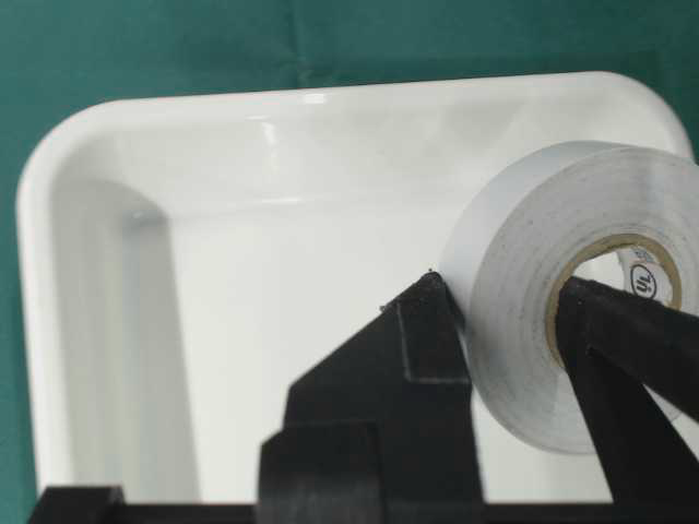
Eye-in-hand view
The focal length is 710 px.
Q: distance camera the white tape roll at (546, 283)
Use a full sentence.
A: The range from the camera to the white tape roll at (546, 283) is 153 millimeters.
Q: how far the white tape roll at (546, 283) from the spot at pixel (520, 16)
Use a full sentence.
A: The Euclidean distance from the white tape roll at (546, 283) to the spot at pixel (520, 16) measures 182 millimeters.
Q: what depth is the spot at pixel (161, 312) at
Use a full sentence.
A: The distance between the lens and the spot at pixel (161, 312) is 243 millimeters.
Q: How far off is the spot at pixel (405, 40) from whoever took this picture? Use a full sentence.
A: The spot at pixel (405, 40) is at a depth of 283 millimeters.
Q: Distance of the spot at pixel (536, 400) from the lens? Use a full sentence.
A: The photo places the spot at pixel (536, 400) at a depth of 157 millimeters.
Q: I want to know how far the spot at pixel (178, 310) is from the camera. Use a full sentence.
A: The camera sees the spot at pixel (178, 310) at a depth of 244 millimeters.
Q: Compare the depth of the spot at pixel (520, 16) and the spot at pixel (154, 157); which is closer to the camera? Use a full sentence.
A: Out of the spot at pixel (520, 16) and the spot at pixel (154, 157), closest to the camera is the spot at pixel (154, 157).
